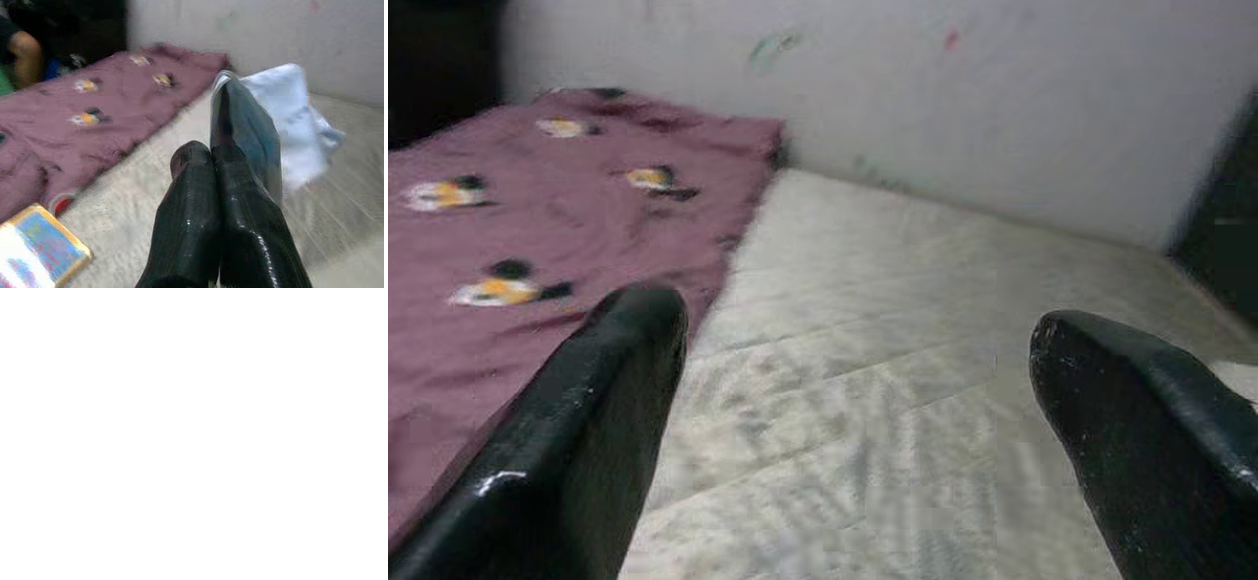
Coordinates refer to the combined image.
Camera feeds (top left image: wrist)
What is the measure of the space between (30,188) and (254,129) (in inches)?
23.83

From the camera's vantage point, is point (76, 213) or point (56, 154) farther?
point (56, 154)

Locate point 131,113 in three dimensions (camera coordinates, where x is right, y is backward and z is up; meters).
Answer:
(-0.231, -0.924, 0.114)

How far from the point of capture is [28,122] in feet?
2.748

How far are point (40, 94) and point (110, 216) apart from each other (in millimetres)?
738

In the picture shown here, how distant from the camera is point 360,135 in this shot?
0.943m

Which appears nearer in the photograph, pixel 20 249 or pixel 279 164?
pixel 279 164

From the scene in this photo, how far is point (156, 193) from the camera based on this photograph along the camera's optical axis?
629mm

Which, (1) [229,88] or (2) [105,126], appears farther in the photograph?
(2) [105,126]

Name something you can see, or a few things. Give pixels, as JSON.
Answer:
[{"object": "crumpled clear plastic wrapper", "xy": [288, 119]}]

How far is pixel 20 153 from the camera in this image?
2.271 ft

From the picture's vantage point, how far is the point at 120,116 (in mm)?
900

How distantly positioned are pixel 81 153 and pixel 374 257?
0.689m

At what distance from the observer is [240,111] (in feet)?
0.364

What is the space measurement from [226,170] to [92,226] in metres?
0.548

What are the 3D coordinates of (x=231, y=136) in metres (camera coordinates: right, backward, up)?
(0.017, -0.106, 0.003)

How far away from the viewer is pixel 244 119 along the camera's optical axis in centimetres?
11.3

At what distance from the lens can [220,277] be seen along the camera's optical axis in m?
0.064
